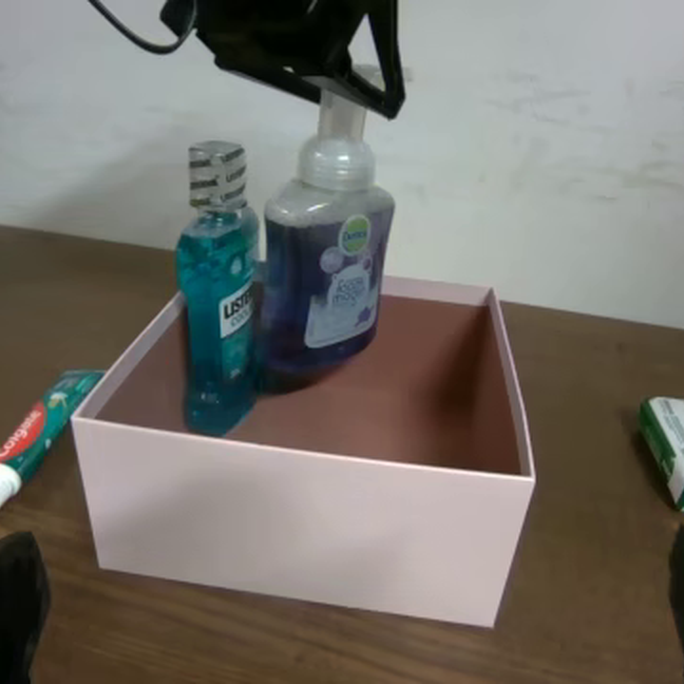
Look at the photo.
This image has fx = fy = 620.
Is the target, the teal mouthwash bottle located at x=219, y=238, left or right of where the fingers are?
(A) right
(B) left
B
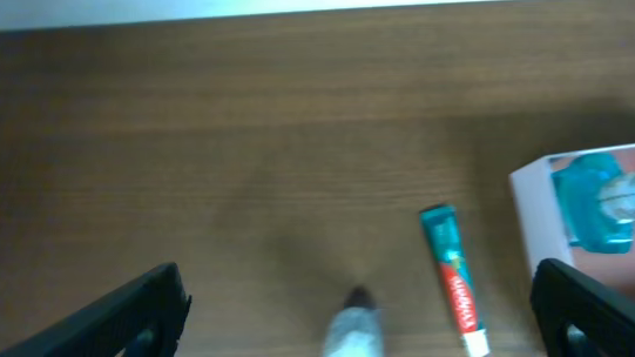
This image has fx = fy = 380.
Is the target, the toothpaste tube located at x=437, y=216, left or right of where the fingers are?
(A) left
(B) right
B
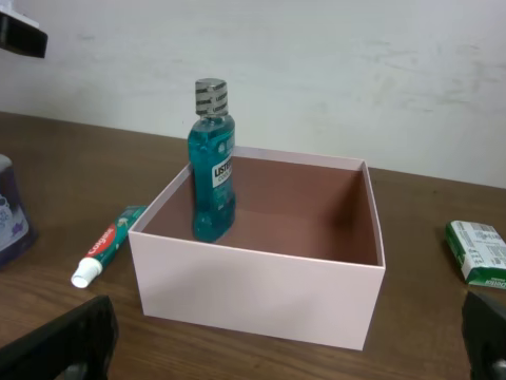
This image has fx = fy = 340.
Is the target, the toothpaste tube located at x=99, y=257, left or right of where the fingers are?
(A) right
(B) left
B
